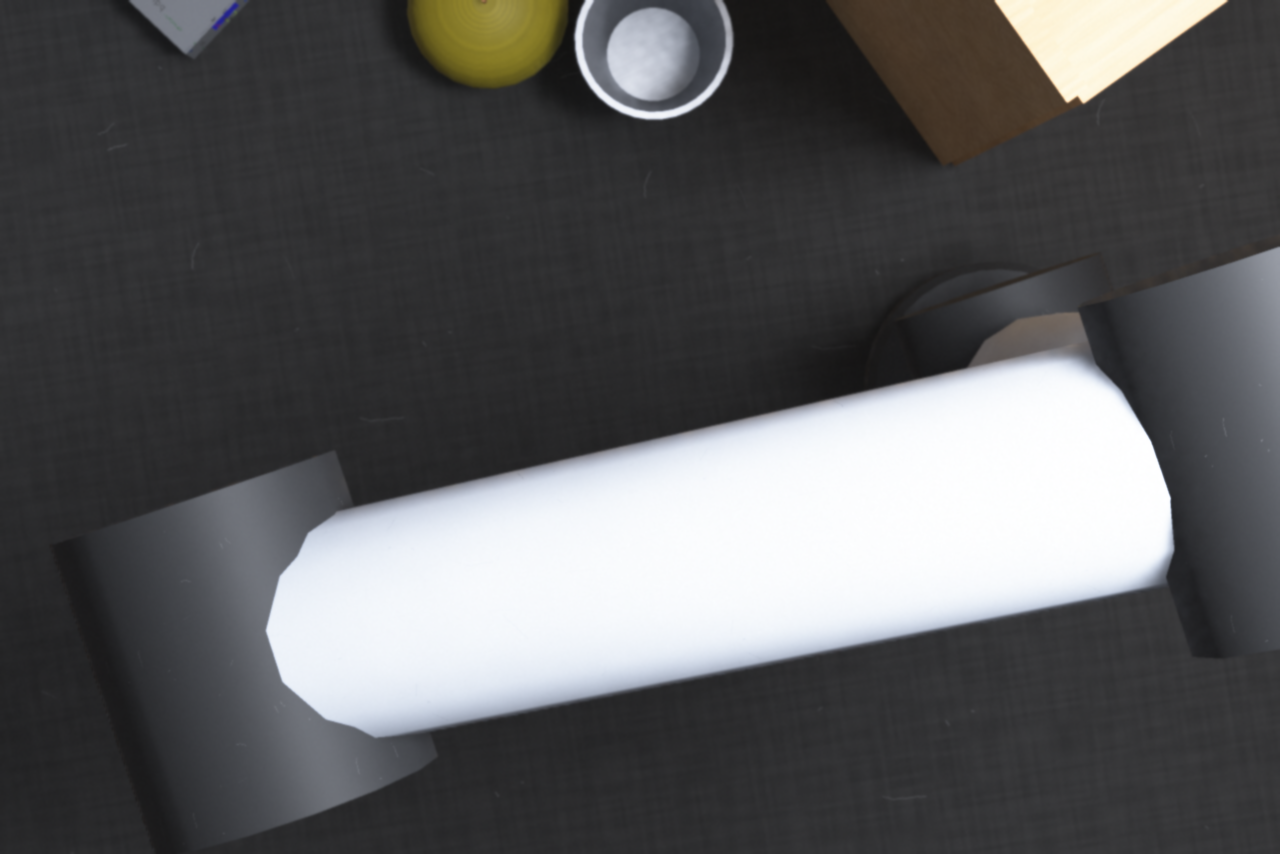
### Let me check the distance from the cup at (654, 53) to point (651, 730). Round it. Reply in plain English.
Best guess: 0.3 metres.

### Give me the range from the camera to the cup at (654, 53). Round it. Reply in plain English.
1.7 metres or so.

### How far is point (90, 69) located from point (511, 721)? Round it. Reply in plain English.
About 0.4 metres.

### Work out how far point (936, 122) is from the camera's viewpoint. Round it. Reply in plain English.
Point (936, 122) sits about 1.6 metres away.

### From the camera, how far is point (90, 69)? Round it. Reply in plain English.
Approximately 1.7 metres.

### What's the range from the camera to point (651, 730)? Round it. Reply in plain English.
About 1.7 metres from the camera.

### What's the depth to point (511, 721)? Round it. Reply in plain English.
1.7 metres from the camera.

